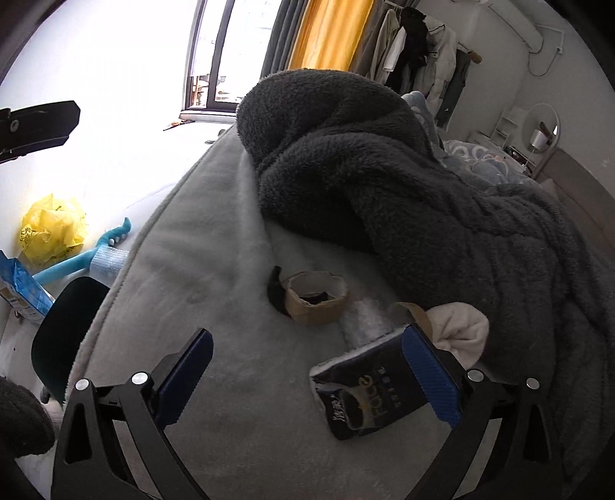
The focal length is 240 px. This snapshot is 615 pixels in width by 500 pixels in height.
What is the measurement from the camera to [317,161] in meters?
0.181

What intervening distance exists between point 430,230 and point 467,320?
8.1 cm

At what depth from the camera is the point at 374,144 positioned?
0.172 meters

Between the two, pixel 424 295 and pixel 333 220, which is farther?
pixel 333 220

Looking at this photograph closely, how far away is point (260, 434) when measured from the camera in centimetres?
10.8

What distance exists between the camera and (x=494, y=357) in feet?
0.581

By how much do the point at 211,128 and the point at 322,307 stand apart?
193.6 centimetres

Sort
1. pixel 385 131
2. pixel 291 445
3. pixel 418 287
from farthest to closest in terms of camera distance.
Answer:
pixel 385 131 > pixel 418 287 > pixel 291 445

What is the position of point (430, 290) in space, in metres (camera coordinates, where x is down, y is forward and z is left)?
(0.027, 0.188, -0.109)

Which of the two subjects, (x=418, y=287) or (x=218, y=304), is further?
(x=418, y=287)

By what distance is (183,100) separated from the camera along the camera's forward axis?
5.216 ft

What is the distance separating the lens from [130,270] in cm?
17.1

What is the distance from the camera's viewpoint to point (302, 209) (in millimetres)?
219

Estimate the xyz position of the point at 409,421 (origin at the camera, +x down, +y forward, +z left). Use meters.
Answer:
(0.123, 0.135, -0.078)

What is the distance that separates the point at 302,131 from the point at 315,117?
22 mm

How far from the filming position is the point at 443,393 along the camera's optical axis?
0.065 metres

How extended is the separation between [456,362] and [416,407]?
0.223ft
